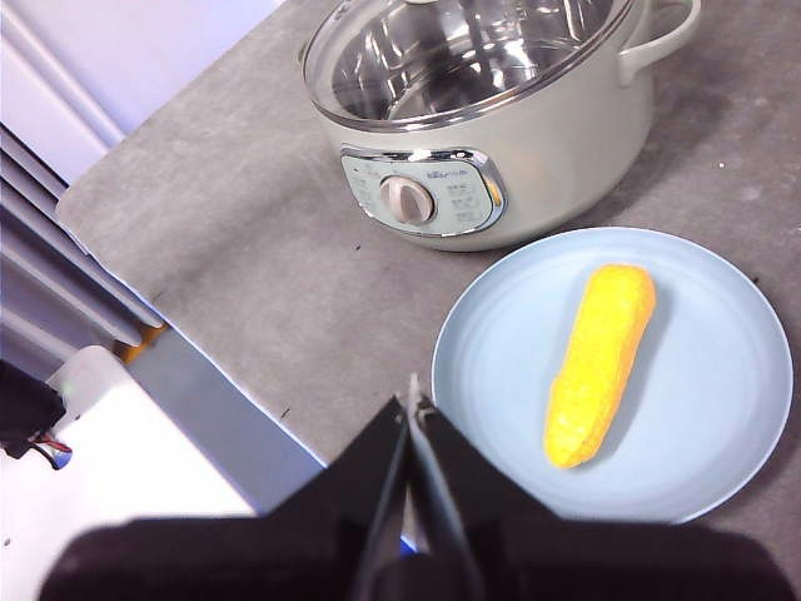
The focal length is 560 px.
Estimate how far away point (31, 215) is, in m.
1.304
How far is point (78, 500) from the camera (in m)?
0.435
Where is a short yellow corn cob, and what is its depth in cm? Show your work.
Pixel: (618, 301)
Opposite edges: (561, 466), (631, 265)
Span in the image = sqrt((631 - 561)**2 + (466 - 265)**2) = 213 px
Actual span ~ 12.7 cm
Distance from the camera = focal length * actual span / span in the image = 560 * 12.7 / 213 = 33.4 cm
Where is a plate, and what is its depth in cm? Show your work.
Pixel: (696, 428)
Opposite edges: (490, 267), (752, 476)
Span in the image = sqrt((752 - 490)**2 + (476 - 267)**2) = 335 px
Actual span ~ 19.7 cm
Distance from the camera = focal length * actual span / span in the image = 560 * 19.7 / 335 = 32.9 cm
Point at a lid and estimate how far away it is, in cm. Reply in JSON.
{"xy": [402, 65], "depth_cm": 48.1}
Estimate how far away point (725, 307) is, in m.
0.339
